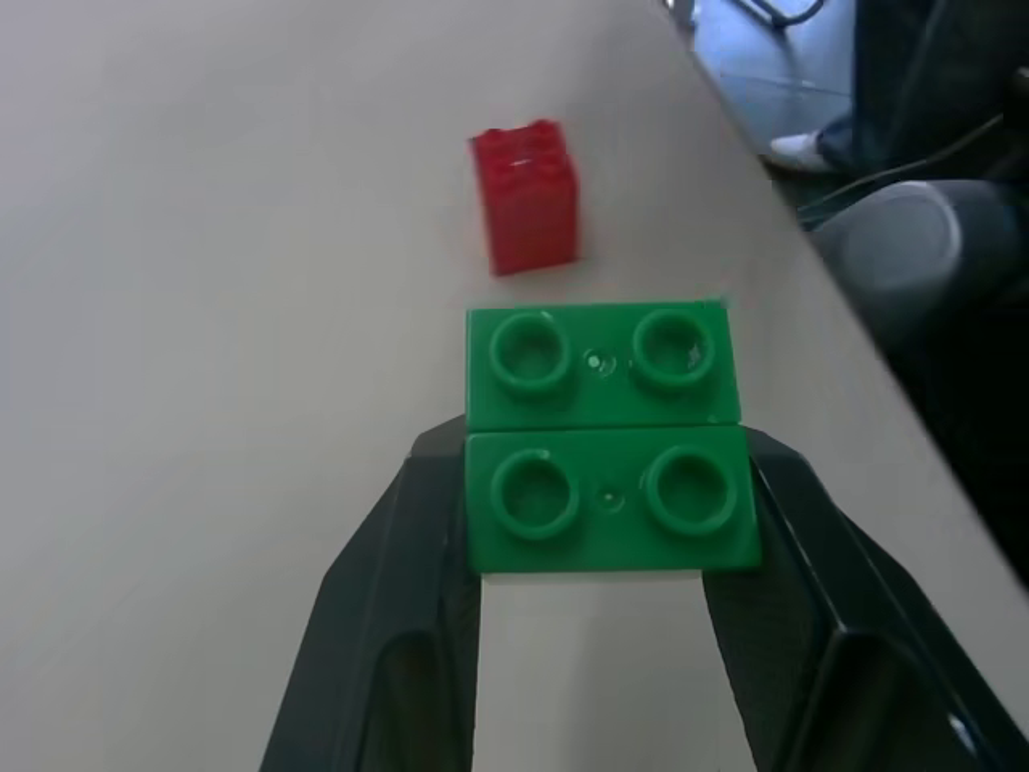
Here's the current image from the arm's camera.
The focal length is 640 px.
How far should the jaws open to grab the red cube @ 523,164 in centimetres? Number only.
2.8
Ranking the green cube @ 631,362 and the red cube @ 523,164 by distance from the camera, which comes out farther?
red cube
